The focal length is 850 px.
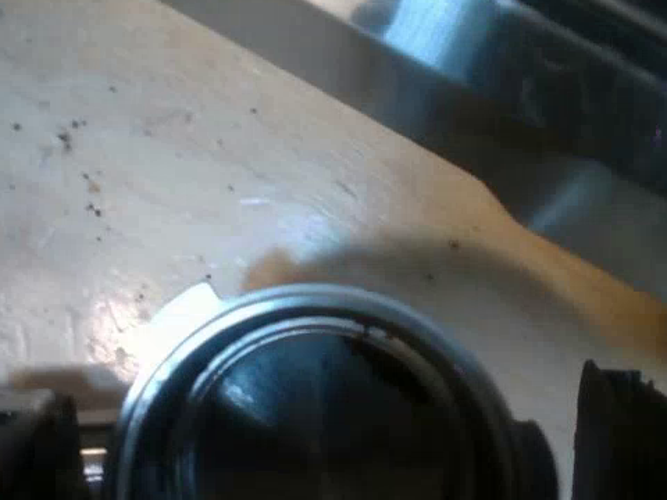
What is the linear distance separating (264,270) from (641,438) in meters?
0.080

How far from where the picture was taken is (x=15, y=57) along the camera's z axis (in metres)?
0.159

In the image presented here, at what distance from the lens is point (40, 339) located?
0.160 metres

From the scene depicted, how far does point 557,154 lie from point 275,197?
64 mm

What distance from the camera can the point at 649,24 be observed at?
0.093 metres

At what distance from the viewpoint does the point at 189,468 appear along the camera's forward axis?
0.124 meters

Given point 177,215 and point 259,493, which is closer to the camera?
point 259,493

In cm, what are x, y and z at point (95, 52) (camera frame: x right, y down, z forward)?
(-4.4, -3.6, 15.7)

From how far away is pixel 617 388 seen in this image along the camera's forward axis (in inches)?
4.04

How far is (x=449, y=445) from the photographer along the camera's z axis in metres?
0.125

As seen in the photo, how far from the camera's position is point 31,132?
159mm

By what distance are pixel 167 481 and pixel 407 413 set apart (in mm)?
37

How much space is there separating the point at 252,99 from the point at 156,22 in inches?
0.88

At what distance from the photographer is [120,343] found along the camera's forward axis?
0.159m

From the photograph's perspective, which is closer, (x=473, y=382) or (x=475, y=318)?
(x=473, y=382)

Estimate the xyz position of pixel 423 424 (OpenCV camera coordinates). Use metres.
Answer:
(0.013, 0.026, 0.127)

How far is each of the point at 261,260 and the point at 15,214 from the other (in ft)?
0.156

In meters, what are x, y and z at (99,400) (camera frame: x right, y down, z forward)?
(-0.045, 0.029, 0.160)

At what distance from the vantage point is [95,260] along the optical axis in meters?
0.159

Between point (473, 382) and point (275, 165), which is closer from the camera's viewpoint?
point (473, 382)
